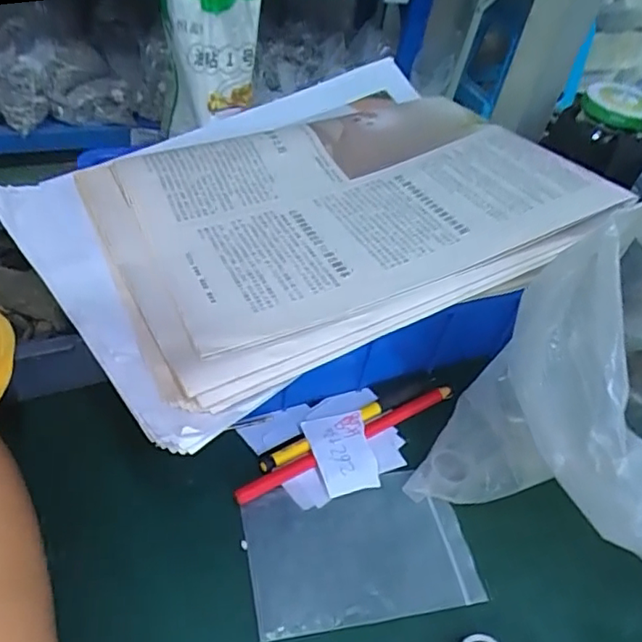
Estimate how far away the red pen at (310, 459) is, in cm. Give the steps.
Opposite edges: (235, 500), (451, 387)
True size parallel to the image plane: about 15.4 cm
Size in pixels = sqrt((451 - 235)^2 + (500 - 387)^2) = 244 px
Focal length: about 570 px
Depth = focal length * true size / size in pixels = 570 * 15.4 / 244 = 36.0 cm
